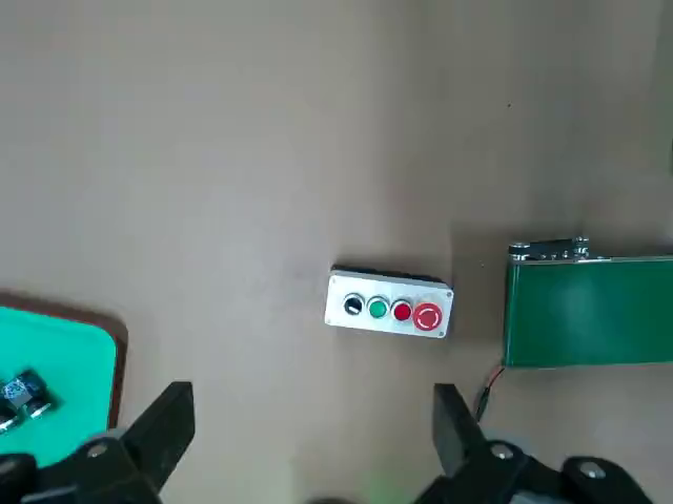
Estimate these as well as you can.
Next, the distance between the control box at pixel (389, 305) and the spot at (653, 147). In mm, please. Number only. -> 447
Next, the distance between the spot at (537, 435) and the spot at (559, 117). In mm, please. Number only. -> 509
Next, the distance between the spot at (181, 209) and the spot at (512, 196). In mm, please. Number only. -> 486
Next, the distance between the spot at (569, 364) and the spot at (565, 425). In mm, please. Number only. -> 165
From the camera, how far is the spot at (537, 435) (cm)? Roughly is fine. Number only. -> 68
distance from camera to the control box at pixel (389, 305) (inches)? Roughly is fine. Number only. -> 22
